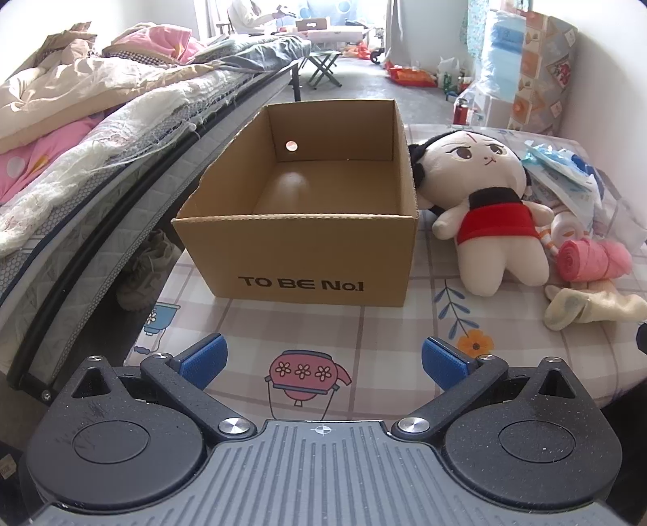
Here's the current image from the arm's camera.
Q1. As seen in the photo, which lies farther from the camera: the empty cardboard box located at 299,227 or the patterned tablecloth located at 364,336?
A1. Of the empty cardboard box located at 299,227 and the patterned tablecloth located at 364,336, the more distant from the viewpoint is the patterned tablecloth.

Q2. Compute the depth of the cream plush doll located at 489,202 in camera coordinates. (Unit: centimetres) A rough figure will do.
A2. The depth of the cream plush doll located at 489,202 is 27cm.

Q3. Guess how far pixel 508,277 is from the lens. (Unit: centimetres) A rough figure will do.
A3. The range from the camera to pixel 508,277 is 29cm.

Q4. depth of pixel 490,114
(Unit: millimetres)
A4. The camera sees pixel 490,114 at a depth of 1031mm.

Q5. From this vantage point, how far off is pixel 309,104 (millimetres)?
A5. From where the picture was taken, pixel 309,104 is about 437mm away.

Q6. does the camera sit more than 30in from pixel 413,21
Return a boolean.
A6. True

